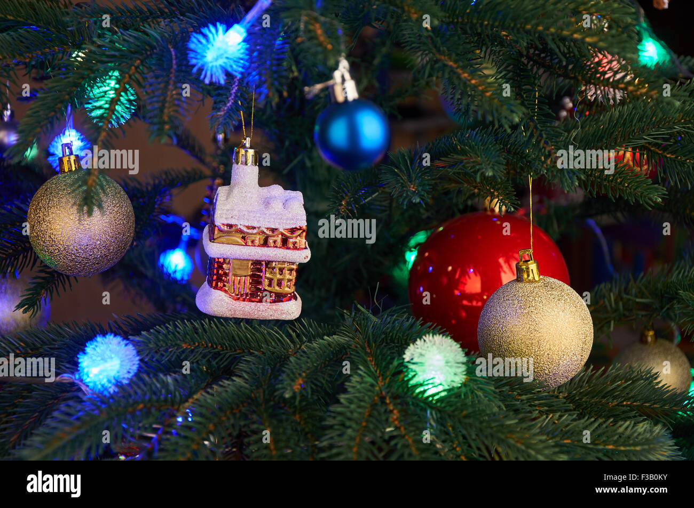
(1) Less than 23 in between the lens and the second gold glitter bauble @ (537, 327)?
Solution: Yes
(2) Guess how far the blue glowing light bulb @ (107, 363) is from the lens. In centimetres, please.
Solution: 40.4
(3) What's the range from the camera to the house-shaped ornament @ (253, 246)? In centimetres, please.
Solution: 43.6
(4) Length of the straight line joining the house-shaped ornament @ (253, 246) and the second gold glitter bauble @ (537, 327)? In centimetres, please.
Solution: 15.6
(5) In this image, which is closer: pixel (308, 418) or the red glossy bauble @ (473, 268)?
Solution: pixel (308, 418)
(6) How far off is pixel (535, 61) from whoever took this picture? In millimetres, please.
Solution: 446
